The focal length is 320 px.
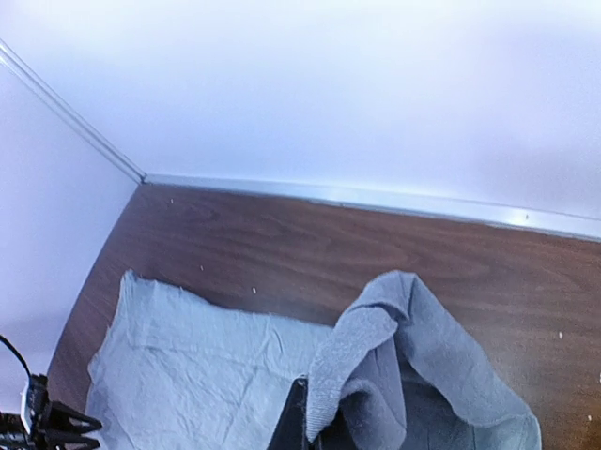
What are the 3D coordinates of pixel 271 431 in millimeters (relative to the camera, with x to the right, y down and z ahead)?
(-34, 211, 273)

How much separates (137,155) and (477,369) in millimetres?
731

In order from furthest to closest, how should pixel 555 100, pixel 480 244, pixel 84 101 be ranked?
1. pixel 84 101
2. pixel 480 244
3. pixel 555 100

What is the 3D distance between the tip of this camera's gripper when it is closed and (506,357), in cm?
22.5

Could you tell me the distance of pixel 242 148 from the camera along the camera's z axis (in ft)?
1.421

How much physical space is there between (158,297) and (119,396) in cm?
17.6

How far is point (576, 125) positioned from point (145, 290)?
1.873ft

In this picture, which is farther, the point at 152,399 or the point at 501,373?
the point at 152,399

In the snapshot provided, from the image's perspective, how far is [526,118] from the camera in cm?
20.0

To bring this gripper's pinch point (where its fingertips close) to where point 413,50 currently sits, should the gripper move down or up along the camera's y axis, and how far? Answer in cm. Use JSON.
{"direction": "up", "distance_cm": 18.2}

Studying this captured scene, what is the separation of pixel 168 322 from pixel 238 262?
5.34 inches

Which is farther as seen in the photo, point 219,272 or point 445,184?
point 219,272

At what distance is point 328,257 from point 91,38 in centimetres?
44.2

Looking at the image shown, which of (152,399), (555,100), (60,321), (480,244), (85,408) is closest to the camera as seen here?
(555,100)

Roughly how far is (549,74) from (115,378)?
641 mm

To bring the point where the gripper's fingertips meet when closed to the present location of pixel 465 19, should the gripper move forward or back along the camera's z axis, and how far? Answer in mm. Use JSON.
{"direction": "forward", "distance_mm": 69}

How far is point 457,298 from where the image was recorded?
271 mm

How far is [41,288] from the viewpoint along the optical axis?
561 mm

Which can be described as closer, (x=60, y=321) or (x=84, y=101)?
(x=84, y=101)

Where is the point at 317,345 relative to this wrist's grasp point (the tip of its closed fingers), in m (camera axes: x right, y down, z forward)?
(0.010, 0.061, 0.194)

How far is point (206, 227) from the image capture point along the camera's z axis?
491 mm

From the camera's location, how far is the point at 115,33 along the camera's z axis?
30.0cm

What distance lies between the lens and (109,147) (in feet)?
2.193

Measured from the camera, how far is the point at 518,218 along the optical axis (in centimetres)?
27.8

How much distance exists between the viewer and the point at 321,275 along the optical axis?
353mm

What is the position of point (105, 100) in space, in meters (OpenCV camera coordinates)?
(-0.363, -0.223, 0.471)

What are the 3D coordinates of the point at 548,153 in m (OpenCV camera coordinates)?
(0.207, -0.060, 0.212)
